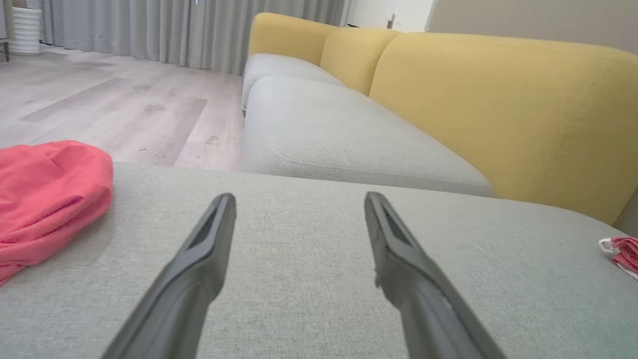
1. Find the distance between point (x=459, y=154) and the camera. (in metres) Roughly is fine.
Depth: 0.99 metres.
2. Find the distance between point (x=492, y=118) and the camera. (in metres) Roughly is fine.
Point (x=492, y=118) sits about 0.89 metres away.
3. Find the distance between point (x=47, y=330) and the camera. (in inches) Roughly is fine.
The depth is 7 inches.
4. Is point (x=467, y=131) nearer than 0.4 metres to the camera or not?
Nope.
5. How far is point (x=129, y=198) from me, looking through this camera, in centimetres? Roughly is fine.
It's about 32 centimetres away.
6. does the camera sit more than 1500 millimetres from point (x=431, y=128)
Nope.
